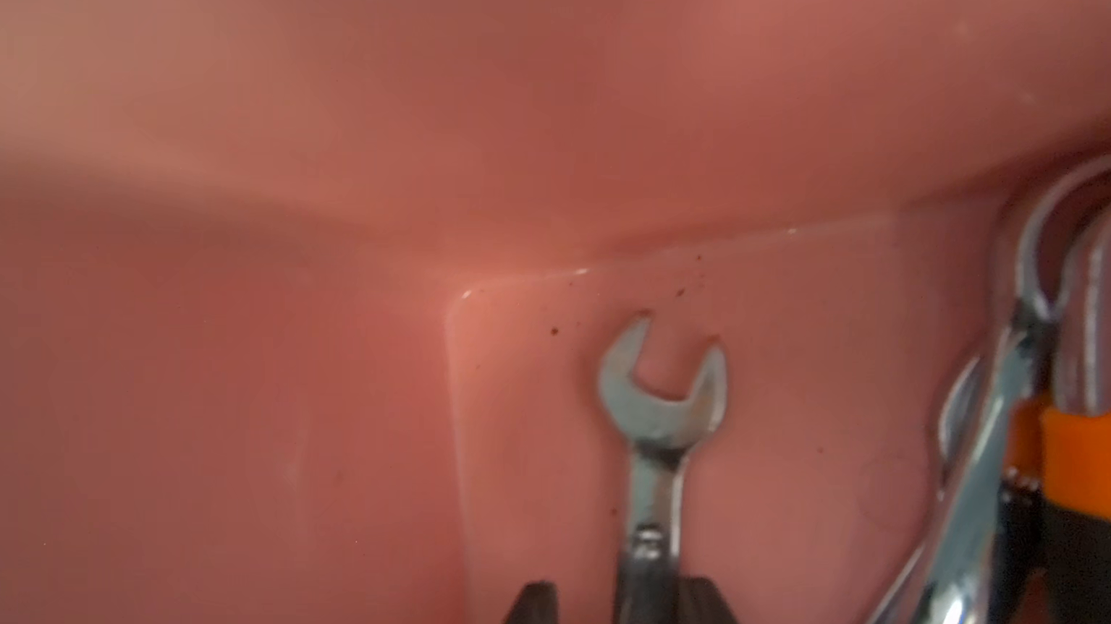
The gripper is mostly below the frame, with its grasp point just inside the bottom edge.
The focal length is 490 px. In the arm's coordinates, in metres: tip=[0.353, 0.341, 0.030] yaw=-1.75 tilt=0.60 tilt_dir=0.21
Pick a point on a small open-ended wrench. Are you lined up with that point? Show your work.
Small open-ended wrench: pixel (663, 426)
Going straight down, the gripper lands at: (600, 586)
Gap right in the picture ~ 0.015 m
Gap up in the picture ~ 0.033 m
Picture right, in the arm's axes = (cos(yaw), sin(yaw)) = (cos(-1.75), sin(-1.75)) = (-0.178, -0.984)
Picture up, in the arm's axes = (-sin(yaw), cos(yaw)) = (0.984, -0.178)
Move = gap right * picture right + gap up * picture up = 0.015 * (-0.178, -0.984) + 0.033 * (0.984, -0.178) = (0.030, -0.021) m
Target = tip + move = (0.353, 0.341) + (0.030, -0.021) = (0.383, 0.320) m
Distance to move = sqrt(0.030**2 + (-0.021)**2) = 0.037 m
Lined up (within 0.02 m)? 0.037 >= 0.02, so no
